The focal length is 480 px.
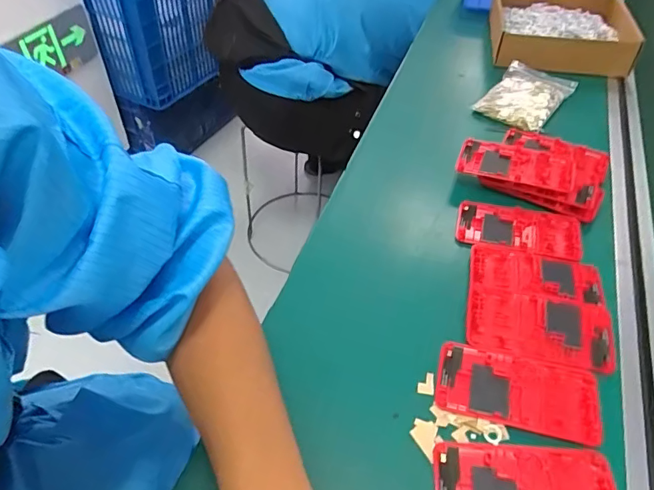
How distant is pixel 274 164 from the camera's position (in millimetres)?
1659

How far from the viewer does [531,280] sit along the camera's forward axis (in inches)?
18.13

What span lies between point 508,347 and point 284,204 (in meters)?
1.334

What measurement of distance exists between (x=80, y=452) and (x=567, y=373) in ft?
1.326

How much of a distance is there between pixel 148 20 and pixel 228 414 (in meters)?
1.268

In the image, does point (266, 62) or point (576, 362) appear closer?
point (576, 362)

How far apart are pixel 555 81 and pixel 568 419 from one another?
54.0cm

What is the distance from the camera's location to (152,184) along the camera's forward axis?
0.948ft

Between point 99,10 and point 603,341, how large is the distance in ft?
4.468

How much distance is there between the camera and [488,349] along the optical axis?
40.9 centimetres

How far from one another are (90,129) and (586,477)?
403 millimetres

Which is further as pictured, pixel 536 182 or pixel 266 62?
pixel 266 62

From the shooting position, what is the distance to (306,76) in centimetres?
95.2

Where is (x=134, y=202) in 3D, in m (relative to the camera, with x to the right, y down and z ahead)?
(-0.110, -0.025, 0.277)

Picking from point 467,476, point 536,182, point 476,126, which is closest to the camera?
point 467,476

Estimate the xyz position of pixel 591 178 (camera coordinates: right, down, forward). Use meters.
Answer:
(0.298, -0.076, 0.547)

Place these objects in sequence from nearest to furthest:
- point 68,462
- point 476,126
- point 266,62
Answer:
point 68,462
point 476,126
point 266,62

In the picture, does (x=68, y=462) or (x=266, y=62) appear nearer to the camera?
(x=68, y=462)

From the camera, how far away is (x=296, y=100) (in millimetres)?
961

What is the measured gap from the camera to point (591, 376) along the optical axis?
0.391m

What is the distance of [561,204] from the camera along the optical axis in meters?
0.521

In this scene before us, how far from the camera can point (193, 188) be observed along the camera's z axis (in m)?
0.362

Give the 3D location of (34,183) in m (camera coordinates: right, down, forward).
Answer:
(-0.136, -0.029, 0.225)
